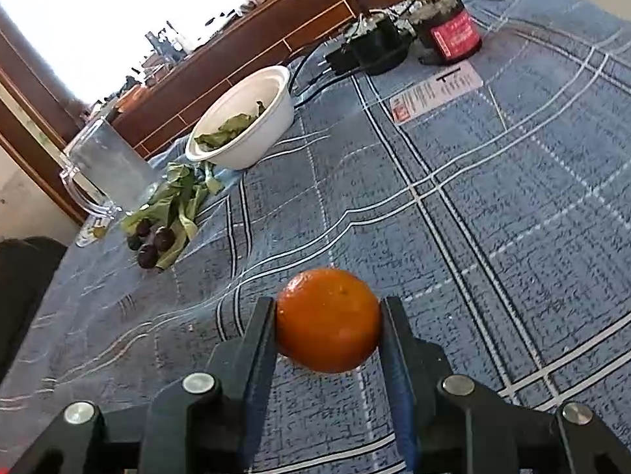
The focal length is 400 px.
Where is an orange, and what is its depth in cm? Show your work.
Location: (328, 319)
Edges: (328, 268), (328, 373)
Span in the image = 373 - 268 = 105 px
Physical span: about 3.0 cm
Distance = focal length * physical span / span in the image = 400 * 3.0 / 105 = 11.4 cm
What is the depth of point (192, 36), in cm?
116.8
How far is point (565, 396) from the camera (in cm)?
12.2
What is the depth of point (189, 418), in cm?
6.6
